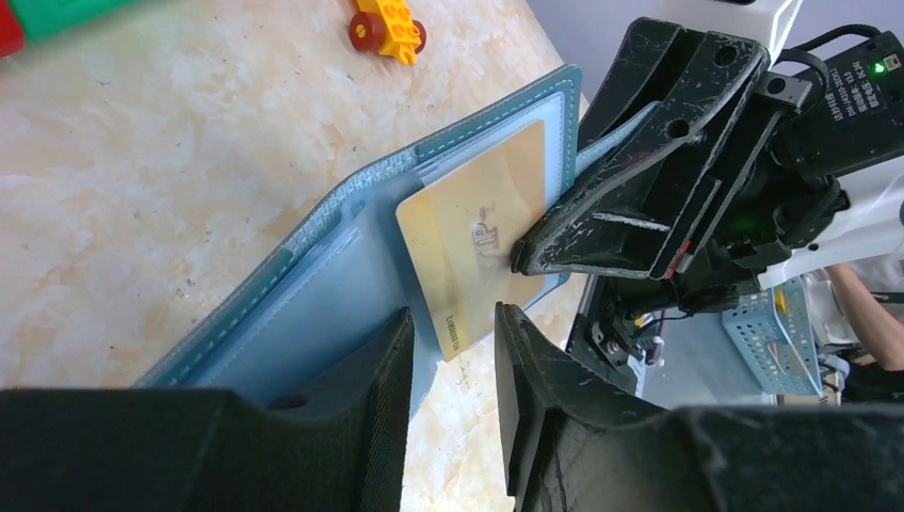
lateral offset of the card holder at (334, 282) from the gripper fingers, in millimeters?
left: 30
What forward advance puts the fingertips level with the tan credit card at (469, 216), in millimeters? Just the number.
16
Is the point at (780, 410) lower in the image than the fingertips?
yes
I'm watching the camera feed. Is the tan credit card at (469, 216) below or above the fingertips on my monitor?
above
